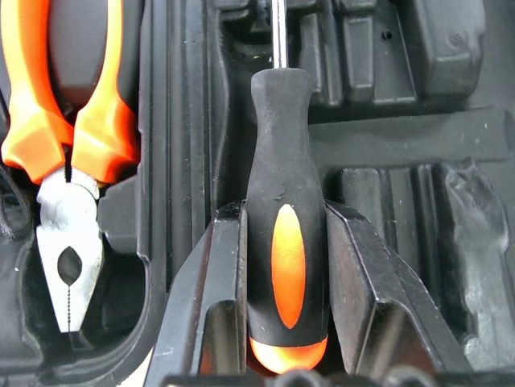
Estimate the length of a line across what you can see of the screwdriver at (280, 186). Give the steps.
Physical size ≈ 1.9 cm
Edges: (248, 187), (320, 185)
Size in pixels = sqrt((320 - 248)^2 + (187 - 185)^2) = 72 px
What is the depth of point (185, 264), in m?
0.07
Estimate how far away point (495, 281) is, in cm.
8.6
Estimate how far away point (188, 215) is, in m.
0.09
